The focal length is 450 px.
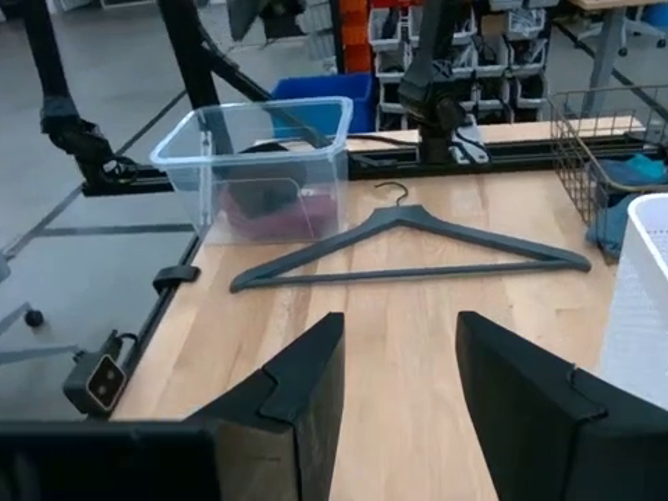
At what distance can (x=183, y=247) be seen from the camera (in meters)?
2.264

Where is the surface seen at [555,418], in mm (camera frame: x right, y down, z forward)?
(30, 23, 60)

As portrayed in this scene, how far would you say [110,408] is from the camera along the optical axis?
0.467 m

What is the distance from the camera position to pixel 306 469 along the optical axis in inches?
2.55

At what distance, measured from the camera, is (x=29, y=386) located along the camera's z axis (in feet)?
5.546

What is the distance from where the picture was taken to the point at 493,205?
26.34 inches

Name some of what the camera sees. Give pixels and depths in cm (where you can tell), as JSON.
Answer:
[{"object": "maroon cloth", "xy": [277, 224], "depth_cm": 64.7}, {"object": "grey plastic hanger", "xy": [411, 251]}]

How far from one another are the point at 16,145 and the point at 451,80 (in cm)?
408.8

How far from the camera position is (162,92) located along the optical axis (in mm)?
4005

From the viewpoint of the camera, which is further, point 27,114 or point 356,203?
point 27,114

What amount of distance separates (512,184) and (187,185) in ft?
1.618

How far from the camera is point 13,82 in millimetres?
4990

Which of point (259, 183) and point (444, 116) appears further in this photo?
point (444, 116)

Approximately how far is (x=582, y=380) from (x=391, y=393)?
397mm

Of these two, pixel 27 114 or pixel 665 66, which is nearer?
pixel 665 66

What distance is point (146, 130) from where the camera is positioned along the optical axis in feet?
11.191

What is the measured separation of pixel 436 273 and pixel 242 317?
24.8cm

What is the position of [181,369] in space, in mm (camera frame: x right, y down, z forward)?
(-170, 133, 507)
